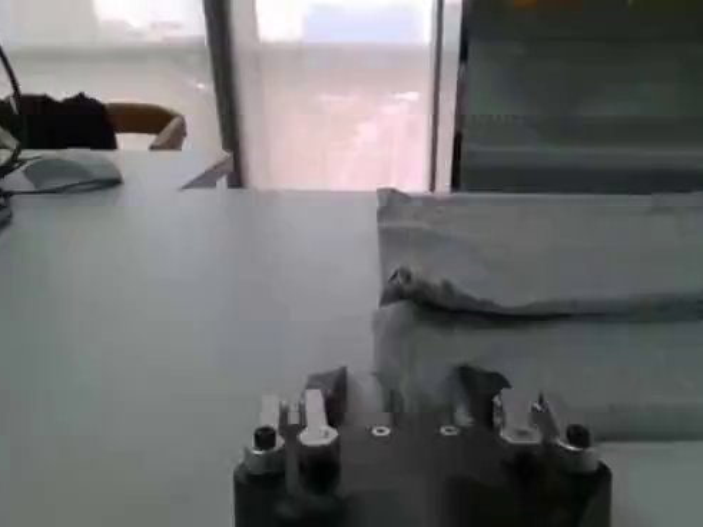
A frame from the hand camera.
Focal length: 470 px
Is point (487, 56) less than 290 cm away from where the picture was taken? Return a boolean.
true
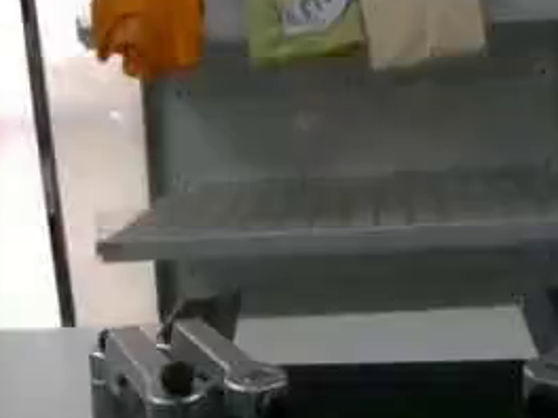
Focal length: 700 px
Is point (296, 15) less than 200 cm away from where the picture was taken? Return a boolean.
true
